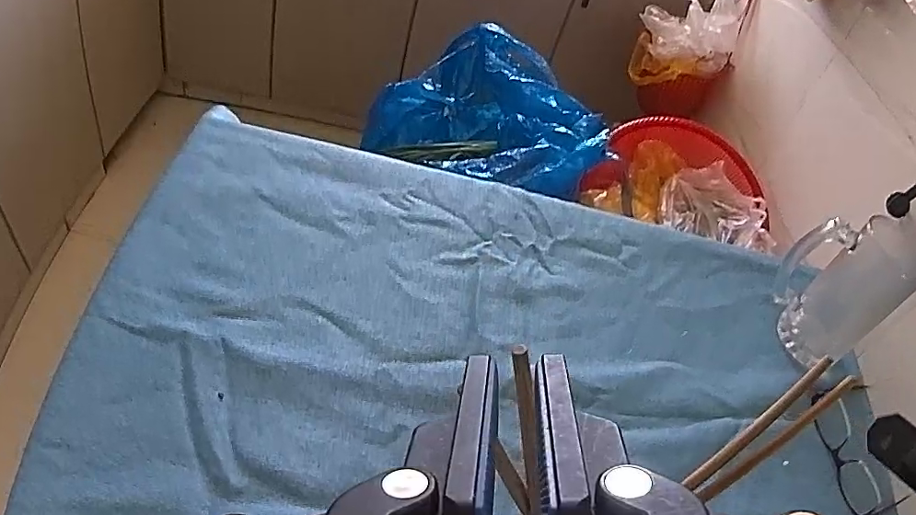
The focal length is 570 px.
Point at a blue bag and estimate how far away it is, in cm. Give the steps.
Position in the image: (488, 112)
Opposite edges: (406, 80), (607, 131)
Size in the image = √((607 − 406)² + (131 − 80)²) = 207 px
Real size ≈ 28.6 cm
Distance from the camera = focal length × real size / size in the image = 570 × 28.6 / 207 = 78.8 cm
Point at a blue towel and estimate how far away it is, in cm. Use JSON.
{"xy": [294, 303], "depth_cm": 38.5}
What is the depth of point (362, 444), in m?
0.333
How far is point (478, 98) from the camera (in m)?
0.845
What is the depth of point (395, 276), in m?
0.431
